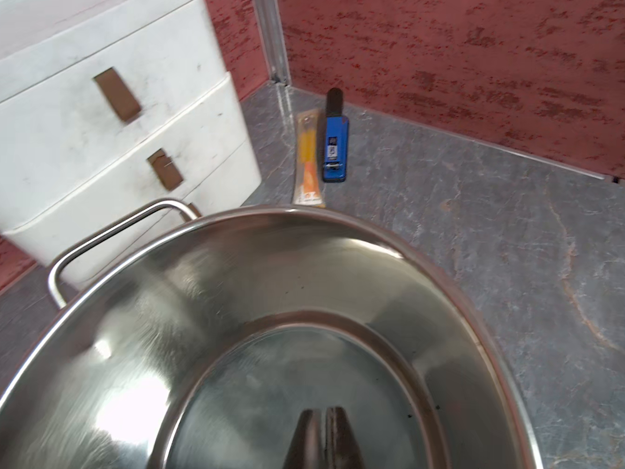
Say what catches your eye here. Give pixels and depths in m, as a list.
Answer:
- orange packet (308, 163): 0.486 m

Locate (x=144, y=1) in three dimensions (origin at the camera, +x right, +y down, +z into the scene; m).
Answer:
(-0.143, -0.187, 0.281)

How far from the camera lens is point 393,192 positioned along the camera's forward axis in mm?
450

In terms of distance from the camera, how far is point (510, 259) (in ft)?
1.191

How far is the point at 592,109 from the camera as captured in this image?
43.9 centimetres

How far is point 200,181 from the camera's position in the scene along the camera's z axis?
0.392m

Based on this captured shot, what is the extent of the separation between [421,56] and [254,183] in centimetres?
34.8

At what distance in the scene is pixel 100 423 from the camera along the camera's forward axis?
0.714 ft

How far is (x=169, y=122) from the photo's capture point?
335mm

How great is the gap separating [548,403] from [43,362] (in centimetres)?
38.7

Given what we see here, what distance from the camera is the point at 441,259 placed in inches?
14.78

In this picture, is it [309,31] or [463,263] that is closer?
[463,263]

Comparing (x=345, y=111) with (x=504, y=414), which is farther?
(x=345, y=111)

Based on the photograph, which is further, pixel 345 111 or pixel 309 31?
pixel 309 31

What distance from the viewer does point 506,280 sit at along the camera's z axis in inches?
13.70

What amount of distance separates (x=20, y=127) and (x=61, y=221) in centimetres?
7.6

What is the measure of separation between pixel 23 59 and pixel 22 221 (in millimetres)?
115

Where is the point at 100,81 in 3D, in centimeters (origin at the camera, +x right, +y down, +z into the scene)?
(-17.6, -11.8, 27.2)
